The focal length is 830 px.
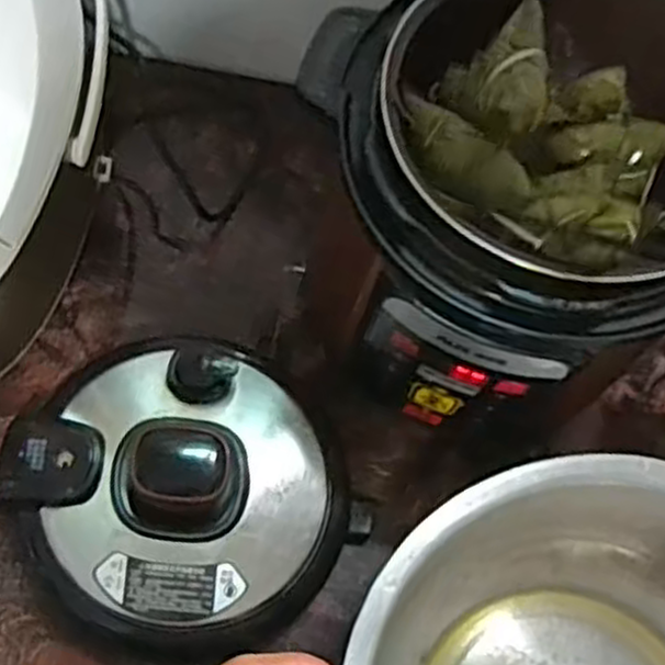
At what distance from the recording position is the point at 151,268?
2.387 feet

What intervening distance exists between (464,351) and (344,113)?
0.542 ft

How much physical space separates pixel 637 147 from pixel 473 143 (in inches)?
5.08

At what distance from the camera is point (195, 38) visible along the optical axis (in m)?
0.790

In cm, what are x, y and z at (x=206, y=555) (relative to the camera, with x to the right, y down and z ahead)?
(-9.0, 16.0, 57.2)

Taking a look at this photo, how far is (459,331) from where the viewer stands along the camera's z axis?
0.533m

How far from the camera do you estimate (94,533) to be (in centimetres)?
56.9

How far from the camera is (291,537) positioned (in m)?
0.593

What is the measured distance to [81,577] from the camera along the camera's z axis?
1.834ft

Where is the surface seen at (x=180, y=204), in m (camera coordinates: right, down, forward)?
(-0.135, -0.107, 0.741)

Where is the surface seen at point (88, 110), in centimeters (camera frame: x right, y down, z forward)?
(-17.6, -15.4, 60.9)

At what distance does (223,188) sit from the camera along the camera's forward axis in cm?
76.1

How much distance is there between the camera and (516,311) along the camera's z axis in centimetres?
51.6

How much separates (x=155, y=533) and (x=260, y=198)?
1.079 ft

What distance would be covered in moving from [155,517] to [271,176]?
1.123ft

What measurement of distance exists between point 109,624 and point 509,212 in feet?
1.286

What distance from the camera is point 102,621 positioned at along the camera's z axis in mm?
576

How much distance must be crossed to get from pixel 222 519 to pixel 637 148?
14.41 inches
